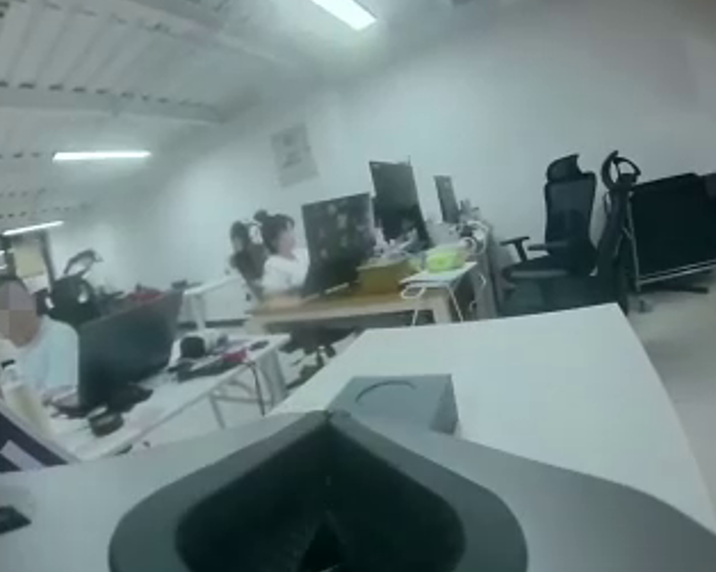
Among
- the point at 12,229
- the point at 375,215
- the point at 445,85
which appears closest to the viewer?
the point at 375,215

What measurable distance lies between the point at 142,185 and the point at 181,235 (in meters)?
1.25

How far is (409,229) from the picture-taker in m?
2.03

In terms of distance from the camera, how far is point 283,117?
3.92 meters

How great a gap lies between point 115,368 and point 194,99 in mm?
4407

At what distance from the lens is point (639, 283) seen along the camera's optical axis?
8.164 ft

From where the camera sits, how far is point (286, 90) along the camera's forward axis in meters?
3.83

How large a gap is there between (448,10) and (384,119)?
143.1 cm

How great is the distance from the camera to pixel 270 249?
2.51m

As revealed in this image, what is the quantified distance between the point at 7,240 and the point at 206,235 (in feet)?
11.89

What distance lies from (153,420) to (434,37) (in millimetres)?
4059

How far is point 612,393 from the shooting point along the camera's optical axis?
17.90 inches

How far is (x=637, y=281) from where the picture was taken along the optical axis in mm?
2481

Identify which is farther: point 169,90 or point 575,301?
point 169,90

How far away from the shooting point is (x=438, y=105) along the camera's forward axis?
130.12 inches

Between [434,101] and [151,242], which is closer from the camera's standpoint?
[434,101]

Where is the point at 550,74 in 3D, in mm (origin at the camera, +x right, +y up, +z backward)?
(1962, 2028, -2820)

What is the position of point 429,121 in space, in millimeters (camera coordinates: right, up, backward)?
(791, 1724, -3379)

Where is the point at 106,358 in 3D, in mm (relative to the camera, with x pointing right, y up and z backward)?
(-739, -237, -873)

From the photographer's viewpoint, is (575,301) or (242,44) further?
(242,44)

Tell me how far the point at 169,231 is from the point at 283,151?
8.320 feet

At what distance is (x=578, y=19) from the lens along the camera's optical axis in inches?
100.31

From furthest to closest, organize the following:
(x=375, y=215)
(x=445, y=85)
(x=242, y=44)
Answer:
(x=445, y=85), (x=242, y=44), (x=375, y=215)
